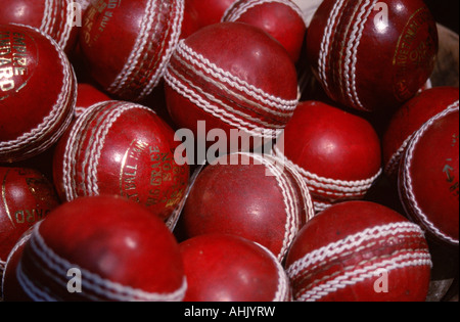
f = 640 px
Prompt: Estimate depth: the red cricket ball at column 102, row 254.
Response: Around 0.255 meters.

